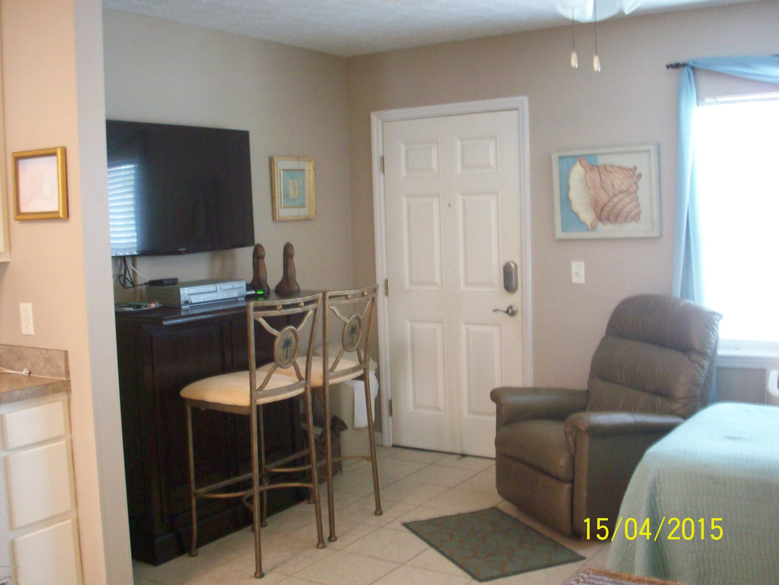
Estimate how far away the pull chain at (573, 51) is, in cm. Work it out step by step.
Edges: (573, 8), (573, 68)
Actual size ≈ 18.4 cm
Apparent size = 68 - 8 = 60 px
Focal length ≈ 830 px
Depth = focal length · actual size / apparent size = 830 · 18.4 / 60 = 254.5 cm
